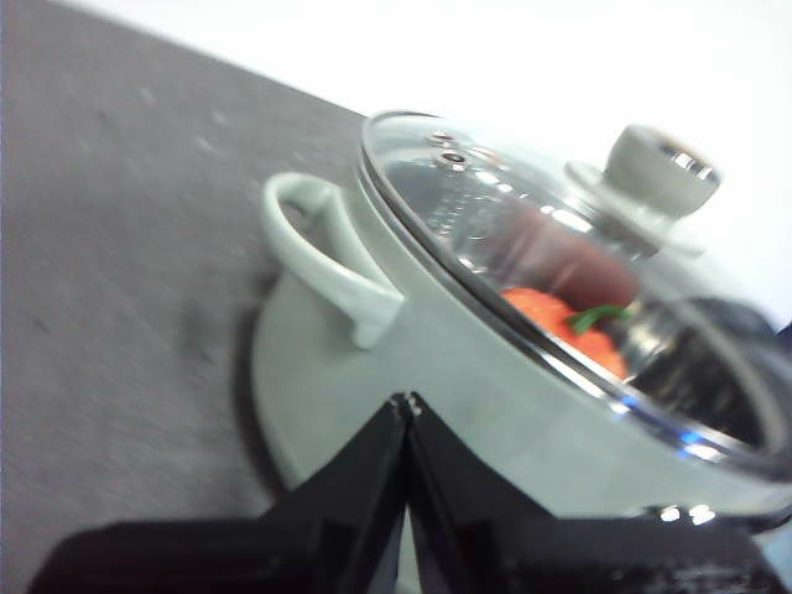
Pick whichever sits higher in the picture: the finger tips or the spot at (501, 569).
The finger tips.

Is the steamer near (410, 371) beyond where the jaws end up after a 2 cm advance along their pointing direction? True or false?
True.

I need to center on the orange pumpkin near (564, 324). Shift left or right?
Right.

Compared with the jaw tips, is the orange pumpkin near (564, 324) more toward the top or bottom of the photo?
Top.

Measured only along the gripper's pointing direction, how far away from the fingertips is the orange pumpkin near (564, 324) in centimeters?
15.3 cm.

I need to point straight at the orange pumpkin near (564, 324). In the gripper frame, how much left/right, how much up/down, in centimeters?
Right by 8.3 cm, down by 4.3 cm.

